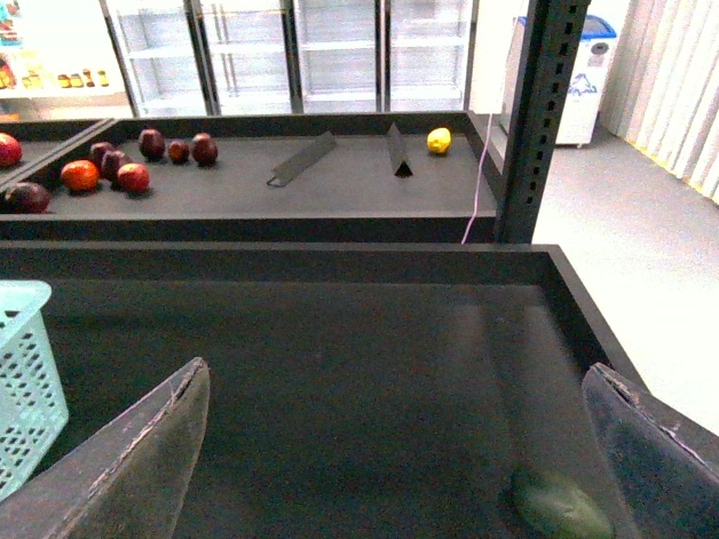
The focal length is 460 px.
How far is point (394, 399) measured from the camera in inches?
23.39

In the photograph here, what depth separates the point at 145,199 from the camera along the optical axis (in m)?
1.126

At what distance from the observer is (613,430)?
8.9 cm

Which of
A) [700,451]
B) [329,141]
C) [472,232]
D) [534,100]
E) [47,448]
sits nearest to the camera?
[700,451]

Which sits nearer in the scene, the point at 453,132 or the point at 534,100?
the point at 534,100

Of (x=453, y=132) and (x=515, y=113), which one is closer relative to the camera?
(x=515, y=113)

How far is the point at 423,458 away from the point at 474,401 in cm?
11.5

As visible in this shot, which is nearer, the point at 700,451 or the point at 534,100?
the point at 700,451

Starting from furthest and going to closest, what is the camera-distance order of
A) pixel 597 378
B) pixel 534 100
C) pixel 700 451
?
pixel 534 100
pixel 597 378
pixel 700 451

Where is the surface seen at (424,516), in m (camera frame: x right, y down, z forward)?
(0.066, 0.252, 0.458)

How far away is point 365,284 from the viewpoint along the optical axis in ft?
2.691

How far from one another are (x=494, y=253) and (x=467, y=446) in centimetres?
35.7

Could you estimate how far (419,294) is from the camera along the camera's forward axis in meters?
0.790

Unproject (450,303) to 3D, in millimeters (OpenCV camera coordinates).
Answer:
(153, 58, 767)

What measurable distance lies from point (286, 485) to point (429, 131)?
4.220ft

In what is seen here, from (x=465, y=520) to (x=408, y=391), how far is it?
0.597ft

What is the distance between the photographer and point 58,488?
6.3 centimetres

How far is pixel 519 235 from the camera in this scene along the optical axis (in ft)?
2.666

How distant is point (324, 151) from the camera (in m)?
1.404

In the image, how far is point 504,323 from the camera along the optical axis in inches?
28.41

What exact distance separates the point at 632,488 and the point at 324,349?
1.995 ft

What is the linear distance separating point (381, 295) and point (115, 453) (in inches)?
28.51

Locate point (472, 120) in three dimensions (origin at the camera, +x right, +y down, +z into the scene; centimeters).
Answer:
(35.2, -46.5, 142.7)
